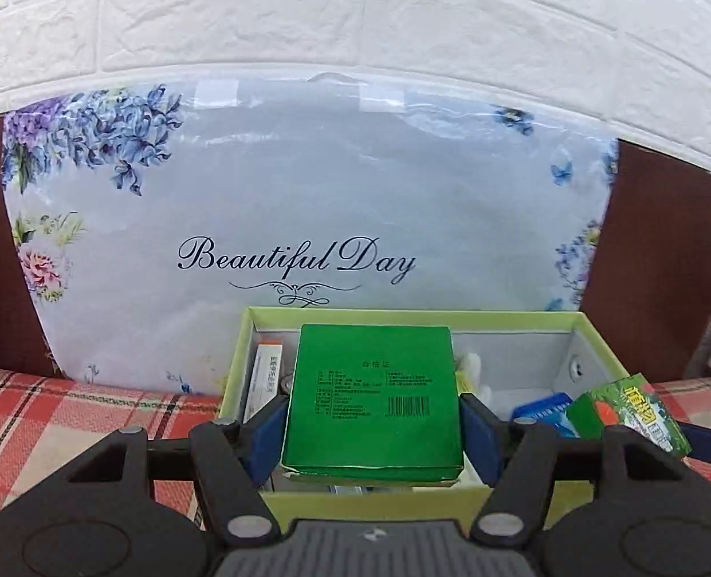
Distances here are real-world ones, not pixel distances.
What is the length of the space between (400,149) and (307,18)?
0.368ft

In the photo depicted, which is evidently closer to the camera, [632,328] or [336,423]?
[336,423]

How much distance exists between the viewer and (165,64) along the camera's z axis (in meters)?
0.248

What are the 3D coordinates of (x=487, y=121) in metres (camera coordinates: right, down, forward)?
(0.088, -0.113, 0.261)

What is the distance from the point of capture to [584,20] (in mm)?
241

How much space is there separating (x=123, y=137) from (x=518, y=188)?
27.8 cm

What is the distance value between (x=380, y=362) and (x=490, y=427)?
0.048m

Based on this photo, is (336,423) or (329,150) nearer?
(336,423)

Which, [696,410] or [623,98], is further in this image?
[696,410]

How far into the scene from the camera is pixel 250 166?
0.873 ft

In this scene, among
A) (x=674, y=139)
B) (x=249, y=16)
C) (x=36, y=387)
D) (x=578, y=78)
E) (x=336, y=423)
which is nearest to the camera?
(x=336, y=423)

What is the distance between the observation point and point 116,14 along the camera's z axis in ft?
0.732

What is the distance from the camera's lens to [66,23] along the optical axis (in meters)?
0.218

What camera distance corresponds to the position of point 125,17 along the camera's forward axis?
22.6cm

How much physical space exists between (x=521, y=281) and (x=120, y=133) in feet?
1.041

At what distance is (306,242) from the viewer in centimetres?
29.3

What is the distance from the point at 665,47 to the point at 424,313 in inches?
12.44

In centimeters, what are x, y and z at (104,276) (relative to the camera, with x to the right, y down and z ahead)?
(-19.7, -1.0, 29.3)

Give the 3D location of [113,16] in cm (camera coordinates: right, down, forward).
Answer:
(-17.7, -19.7, 22.4)

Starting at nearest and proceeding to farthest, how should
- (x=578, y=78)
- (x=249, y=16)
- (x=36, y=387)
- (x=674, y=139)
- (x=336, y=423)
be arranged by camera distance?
1. (x=336, y=423)
2. (x=249, y=16)
3. (x=578, y=78)
4. (x=674, y=139)
5. (x=36, y=387)

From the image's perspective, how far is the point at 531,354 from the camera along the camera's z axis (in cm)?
34.4

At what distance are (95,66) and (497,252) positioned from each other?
1.100 ft

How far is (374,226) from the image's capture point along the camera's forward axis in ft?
0.953
